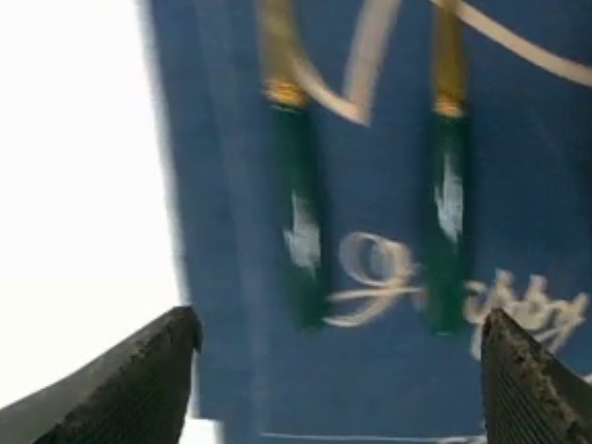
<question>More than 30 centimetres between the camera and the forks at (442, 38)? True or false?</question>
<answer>False.</answer>
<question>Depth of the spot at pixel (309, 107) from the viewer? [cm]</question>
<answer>26.0 centimetres or so.</answer>
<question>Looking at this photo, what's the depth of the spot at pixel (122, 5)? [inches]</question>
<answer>Somewhere near 10.2 inches.</answer>
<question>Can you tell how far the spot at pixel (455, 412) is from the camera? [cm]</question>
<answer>About 29.8 centimetres from the camera.</answer>
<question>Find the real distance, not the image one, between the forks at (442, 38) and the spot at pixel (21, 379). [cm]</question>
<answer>Estimated: 21.6 centimetres.</answer>
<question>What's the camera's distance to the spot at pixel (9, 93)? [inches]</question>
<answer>That's 11.0 inches.</answer>
